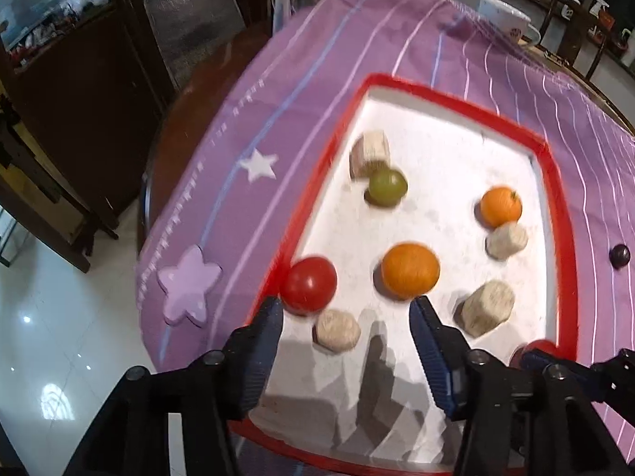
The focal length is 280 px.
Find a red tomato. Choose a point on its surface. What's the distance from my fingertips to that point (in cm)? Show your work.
Where the fingertips would meet: at (346, 302), depth ≈ 13.1 cm
Red tomato: at (310, 284), depth ≈ 14.5 cm
Forward = object depth - fingertip depth = 14.5 - 13.1 = 1.4 cm
Right of the fingertips ≈ -1.9 cm
Down from the fingertips ≈ -0.5 cm
Straight-line distance = sqrt(forward^2 + right^2 + down^2) = sqrt(1.4^2 + (-1.9)^2 + (-0.5)^2) = 2.4 cm
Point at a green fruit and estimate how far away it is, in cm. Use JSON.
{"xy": [386, 187], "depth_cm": 18.9}
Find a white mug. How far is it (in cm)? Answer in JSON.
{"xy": [509, 20], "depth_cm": 32.1}
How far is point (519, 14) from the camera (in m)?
0.326
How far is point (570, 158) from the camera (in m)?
0.272
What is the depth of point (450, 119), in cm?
25.7
